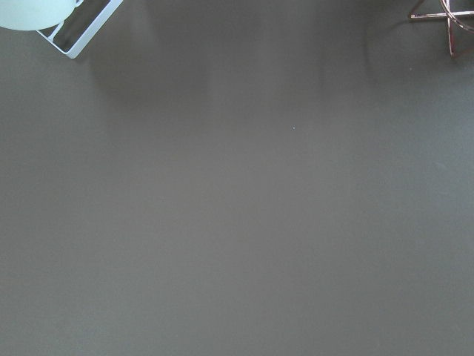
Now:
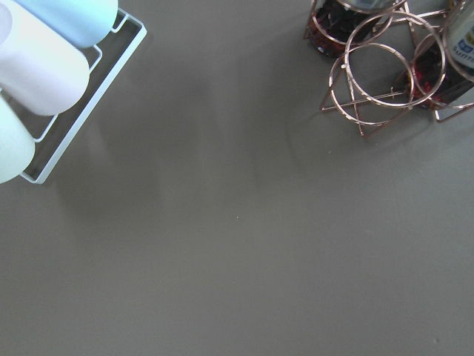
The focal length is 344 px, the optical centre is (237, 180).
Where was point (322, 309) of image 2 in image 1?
[371, 242]
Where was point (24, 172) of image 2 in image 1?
[53, 40]
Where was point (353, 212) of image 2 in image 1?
[425, 141]
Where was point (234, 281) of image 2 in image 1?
[279, 198]
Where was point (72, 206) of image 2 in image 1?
[107, 89]
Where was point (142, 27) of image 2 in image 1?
out of view
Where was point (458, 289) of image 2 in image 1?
out of view
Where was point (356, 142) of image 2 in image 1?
[442, 62]
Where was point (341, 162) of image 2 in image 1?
[421, 83]
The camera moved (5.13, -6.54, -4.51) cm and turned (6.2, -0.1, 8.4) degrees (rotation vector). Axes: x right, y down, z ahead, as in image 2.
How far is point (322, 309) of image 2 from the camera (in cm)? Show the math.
Match in image 1: (371, 242)
Lens distortion: small
Without the rotation = (371, 242) rotated by (-6.2, 0.1, -8.4) degrees = (385, 260)
Shift in x = 385 - 322 = 63 px
Pixels from centre = 385 - 237 = 148 px
Depth = (focal length * move right - pixels from centre * move ahead) / shift = (344 * 5.13 - 148 * (-4.51)) / 63 = (1764.72 - (-667.48)) / 63 = 2432.2 / 63 = 38.6 cm
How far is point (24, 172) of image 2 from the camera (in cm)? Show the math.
Match in image 1: (53, 40)
Lens distortion: small
Without the rotation = (53, 40) rotated by (-6.2, 0.1, -8.4) degrees = (45, 109)
Shift in y = 109 - 172 = -63 px
Pixels from centre = 109 - 180 = -71 px
Depth = (focal length * move down - pixels from centre * move ahead) / shift = (344 * (-6.54) - (-71) * (-4.51)) / (-63) = (-2249.76 - 320.21) / (-63) = -2569.97 / (-63) = 40.8 cm
